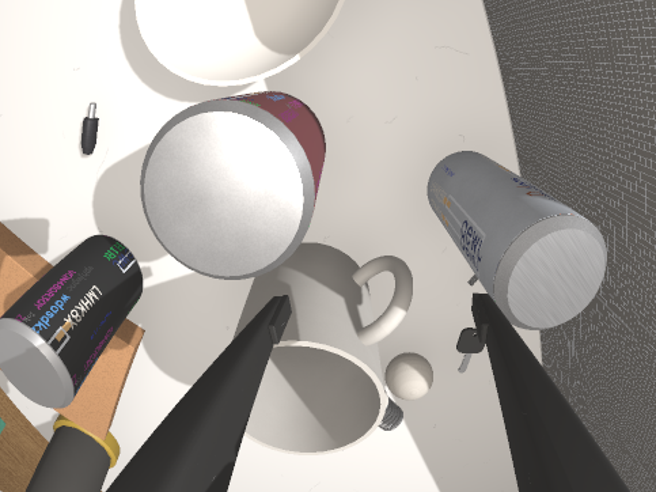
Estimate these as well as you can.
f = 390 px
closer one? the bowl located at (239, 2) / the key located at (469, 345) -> The bowl is closer to the camera.
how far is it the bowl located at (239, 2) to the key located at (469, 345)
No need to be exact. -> Roughly 31 centimeters in a straight line.
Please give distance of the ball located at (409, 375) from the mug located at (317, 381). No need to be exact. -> About 7 centimeters.
